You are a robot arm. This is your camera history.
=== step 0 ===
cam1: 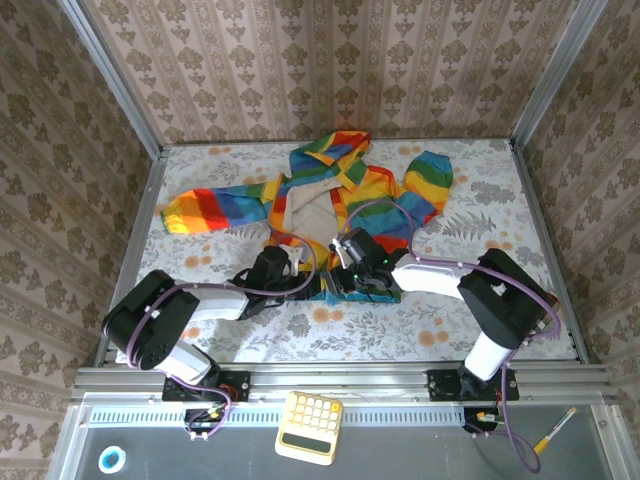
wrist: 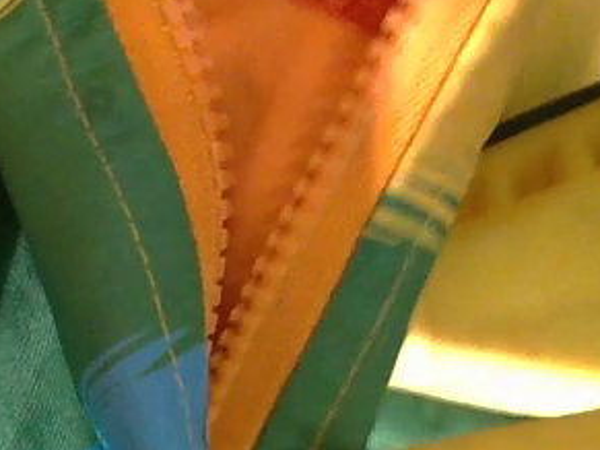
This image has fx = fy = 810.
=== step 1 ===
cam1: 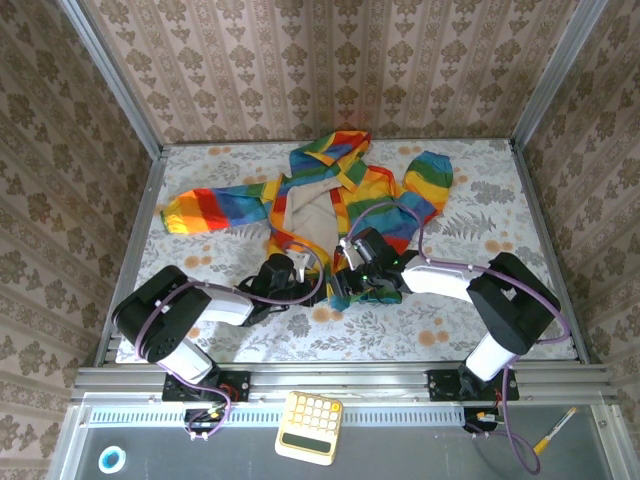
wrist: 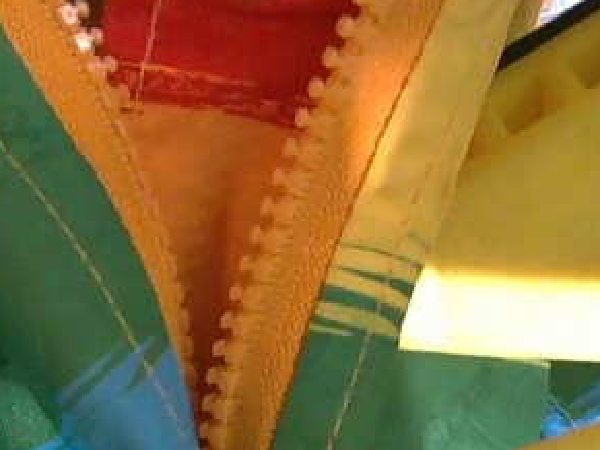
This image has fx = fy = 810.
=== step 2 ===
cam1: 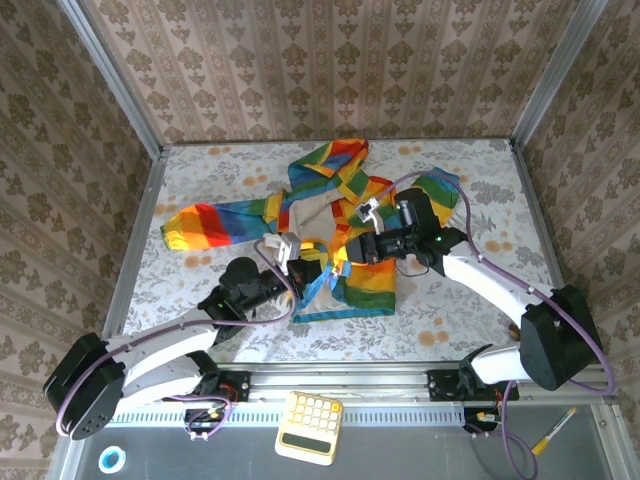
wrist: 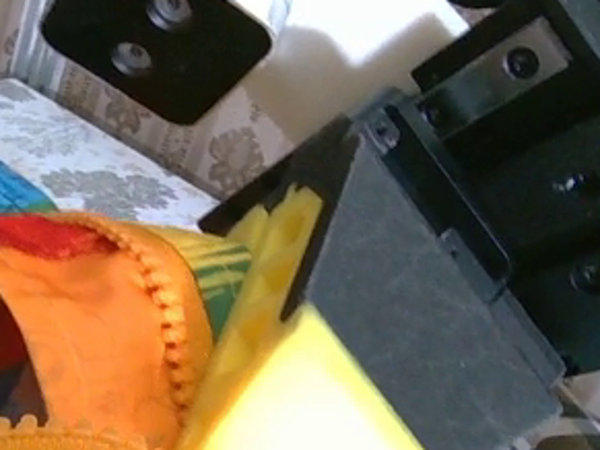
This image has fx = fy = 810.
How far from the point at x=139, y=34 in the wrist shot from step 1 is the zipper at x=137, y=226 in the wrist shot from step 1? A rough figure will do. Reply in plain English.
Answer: Between the zipper at x=137, y=226 in the wrist shot from step 1 and the point at x=139, y=34 in the wrist shot from step 1, the distance is 1 inch.
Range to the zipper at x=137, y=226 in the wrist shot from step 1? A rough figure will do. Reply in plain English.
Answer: The picture puts the zipper at x=137, y=226 in the wrist shot from step 1 at a depth of 3 inches.
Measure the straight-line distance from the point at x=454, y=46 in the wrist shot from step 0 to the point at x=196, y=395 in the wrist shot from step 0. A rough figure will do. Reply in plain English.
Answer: From the point at x=454, y=46 in the wrist shot from step 0 to the point at x=196, y=395 in the wrist shot from step 0 it is 2 inches.
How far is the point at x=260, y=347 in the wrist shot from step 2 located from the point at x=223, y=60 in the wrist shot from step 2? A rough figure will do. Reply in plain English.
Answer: The point at x=260, y=347 in the wrist shot from step 2 and the point at x=223, y=60 in the wrist shot from step 2 are 3 inches apart.
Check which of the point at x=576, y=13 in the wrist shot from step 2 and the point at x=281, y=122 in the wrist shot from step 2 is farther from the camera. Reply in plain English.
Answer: Given the point at x=576, y=13 in the wrist shot from step 2 and the point at x=281, y=122 in the wrist shot from step 2, the farther one from the lens is the point at x=281, y=122 in the wrist shot from step 2.
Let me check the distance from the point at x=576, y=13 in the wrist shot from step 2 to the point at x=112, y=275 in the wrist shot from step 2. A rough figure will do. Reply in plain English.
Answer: The distance from the point at x=576, y=13 in the wrist shot from step 2 to the point at x=112, y=275 in the wrist shot from step 2 is 3 inches.
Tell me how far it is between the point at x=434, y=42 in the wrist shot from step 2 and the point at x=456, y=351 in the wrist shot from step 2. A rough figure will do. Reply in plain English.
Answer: The direct distance between the point at x=434, y=42 in the wrist shot from step 2 and the point at x=456, y=351 in the wrist shot from step 2 works out to 3 inches.
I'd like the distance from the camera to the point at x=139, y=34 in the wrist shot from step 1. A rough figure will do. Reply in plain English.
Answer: From the look of it, the point at x=139, y=34 in the wrist shot from step 1 is 4 inches from the camera.
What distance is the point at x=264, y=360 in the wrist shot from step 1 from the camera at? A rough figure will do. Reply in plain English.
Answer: From the look of it, the point at x=264, y=360 in the wrist shot from step 1 is 4 inches from the camera.
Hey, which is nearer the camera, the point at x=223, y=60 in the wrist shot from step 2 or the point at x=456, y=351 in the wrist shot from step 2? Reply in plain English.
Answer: Between the point at x=223, y=60 in the wrist shot from step 2 and the point at x=456, y=351 in the wrist shot from step 2, the one closer to the camera is the point at x=456, y=351 in the wrist shot from step 2.
